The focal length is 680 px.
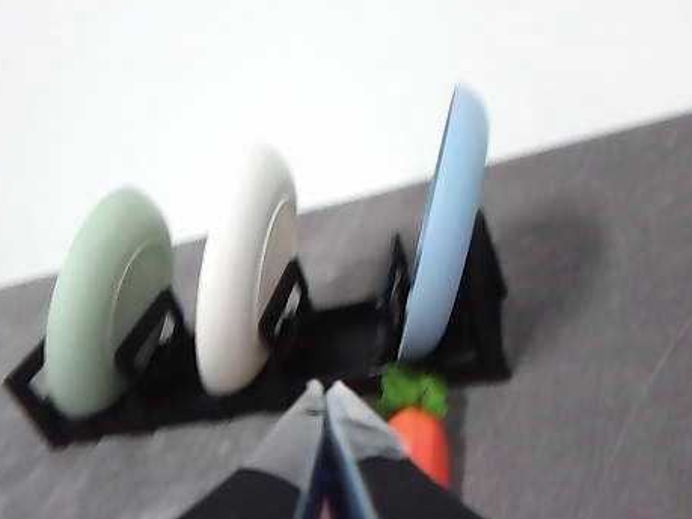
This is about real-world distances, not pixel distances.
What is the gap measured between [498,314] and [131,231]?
289 millimetres

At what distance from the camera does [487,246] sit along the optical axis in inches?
19.92

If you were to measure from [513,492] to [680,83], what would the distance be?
51.2cm

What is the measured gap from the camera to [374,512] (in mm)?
85

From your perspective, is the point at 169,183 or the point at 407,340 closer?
the point at 407,340

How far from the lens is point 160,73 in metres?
0.809

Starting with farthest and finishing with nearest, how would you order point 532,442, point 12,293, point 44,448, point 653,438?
point 12,293
point 44,448
point 532,442
point 653,438

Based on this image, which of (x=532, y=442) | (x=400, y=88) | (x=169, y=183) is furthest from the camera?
(x=169, y=183)

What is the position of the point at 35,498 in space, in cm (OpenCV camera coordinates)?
(-24.5, 18.9, 52.8)

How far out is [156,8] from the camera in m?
0.773

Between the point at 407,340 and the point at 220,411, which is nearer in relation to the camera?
the point at 407,340

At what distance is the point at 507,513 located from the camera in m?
0.368

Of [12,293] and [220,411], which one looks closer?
[220,411]

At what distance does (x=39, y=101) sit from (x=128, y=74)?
0.442 feet

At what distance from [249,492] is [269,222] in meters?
0.383

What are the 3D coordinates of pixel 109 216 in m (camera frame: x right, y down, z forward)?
(-0.174, -0.032, 0.496)

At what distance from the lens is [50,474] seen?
55.1cm

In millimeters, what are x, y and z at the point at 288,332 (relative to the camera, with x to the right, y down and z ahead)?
(-47, 61, 559)

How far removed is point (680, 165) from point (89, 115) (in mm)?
671

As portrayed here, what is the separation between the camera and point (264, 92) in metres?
0.794

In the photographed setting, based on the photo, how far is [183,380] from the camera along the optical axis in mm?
593

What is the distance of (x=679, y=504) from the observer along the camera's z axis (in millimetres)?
338

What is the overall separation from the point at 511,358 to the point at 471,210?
0.132 m
